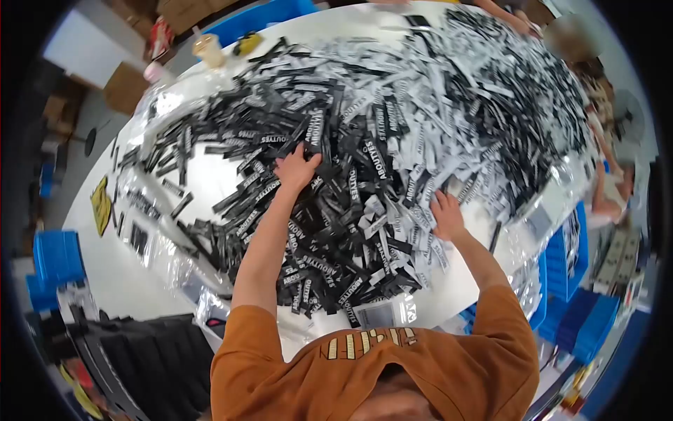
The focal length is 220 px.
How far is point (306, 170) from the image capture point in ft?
1.464

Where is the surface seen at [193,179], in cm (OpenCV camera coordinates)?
(-44.5, -9.9, 56.0)

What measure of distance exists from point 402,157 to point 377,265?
266 millimetres

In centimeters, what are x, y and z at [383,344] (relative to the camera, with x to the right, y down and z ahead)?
(6.4, 18.0, 24.4)

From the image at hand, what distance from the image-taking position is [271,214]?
1.255 feet

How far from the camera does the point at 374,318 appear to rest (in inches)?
20.83

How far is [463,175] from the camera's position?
52.9cm

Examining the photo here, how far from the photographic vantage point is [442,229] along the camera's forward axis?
520 mm

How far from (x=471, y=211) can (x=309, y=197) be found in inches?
18.72

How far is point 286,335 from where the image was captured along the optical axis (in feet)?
1.674

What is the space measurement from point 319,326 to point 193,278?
0.375 meters

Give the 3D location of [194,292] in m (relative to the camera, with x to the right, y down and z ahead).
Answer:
(-0.399, 0.230, 0.479)

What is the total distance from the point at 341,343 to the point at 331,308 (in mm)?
217

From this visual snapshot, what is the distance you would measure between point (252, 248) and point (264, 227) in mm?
48

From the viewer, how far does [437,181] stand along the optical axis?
1.720 feet

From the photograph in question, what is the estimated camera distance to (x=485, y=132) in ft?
1.654

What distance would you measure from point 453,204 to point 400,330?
1.203 feet

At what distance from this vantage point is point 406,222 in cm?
50.2
